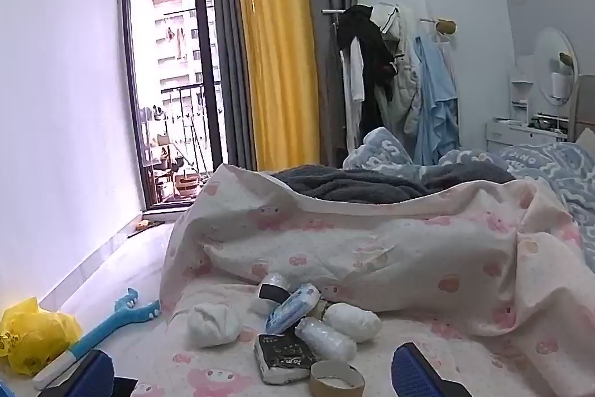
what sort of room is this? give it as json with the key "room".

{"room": "bedroom"}

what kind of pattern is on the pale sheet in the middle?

pink cartoon characters and fruit-like shapes

Is the crumpled white tissue at x=212, y=325's width under 0.2 m? Yes or no?

yes

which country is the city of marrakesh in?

marrakesh is in morocco.

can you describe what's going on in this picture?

it's a bedroom with a small pile of odds and ends, including white bundles, a dark packet and a brown ring, sitting on a pale pink-patterned sheet. a yellow plastic bag and a blue stick-like thing lie off to the left. behind are yellow and grey curtains by an open balcony door, clothes on a rack and a white dressing table with a mirror.

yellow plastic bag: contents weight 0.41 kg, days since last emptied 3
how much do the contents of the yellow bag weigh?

the contents of the yellow bag weigh 0.41 kg.

